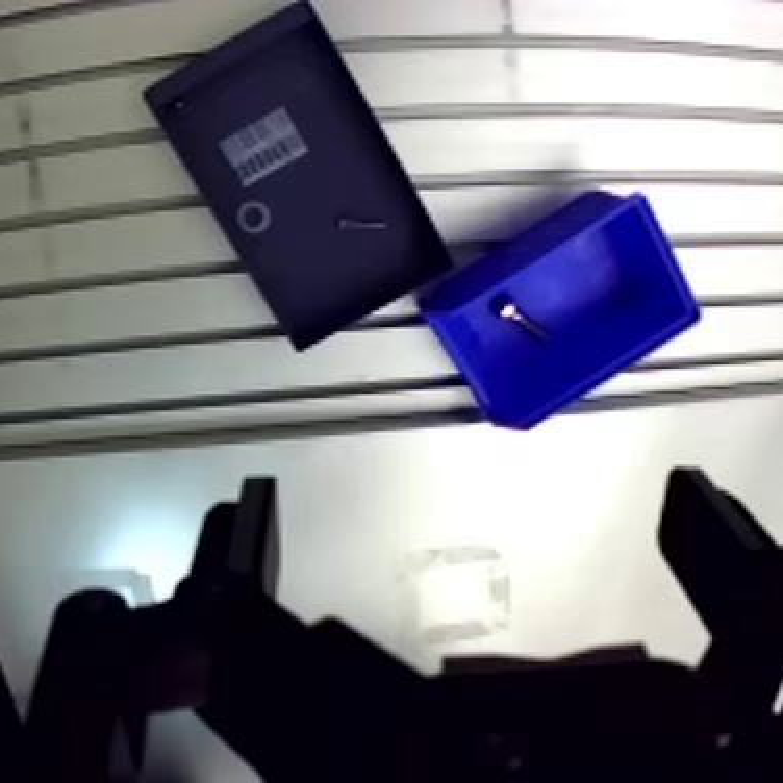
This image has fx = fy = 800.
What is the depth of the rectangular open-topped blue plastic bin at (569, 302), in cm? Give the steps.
Physical size ≈ 11.6 cm
Edges: (520, 234), (608, 378)
Size in the image = √((608 - 520)² + (378 - 234)²) = 169 px
Depth = focal length · physical size / size in the image = 800 · 11.6 / 169 = 54.9 cm
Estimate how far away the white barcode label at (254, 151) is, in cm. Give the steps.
Physical size ≈ 4.8 cm
Edges: (232, 164), (294, 129)
Size in the image = √((294 - 232)² + (164 - 129)²) = 71 px
Depth = focal length · physical size / size in the image = 800 · 4.8 / 71 = 54.1 cm
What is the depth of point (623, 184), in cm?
55.2
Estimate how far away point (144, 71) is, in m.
0.511
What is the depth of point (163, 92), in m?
0.487
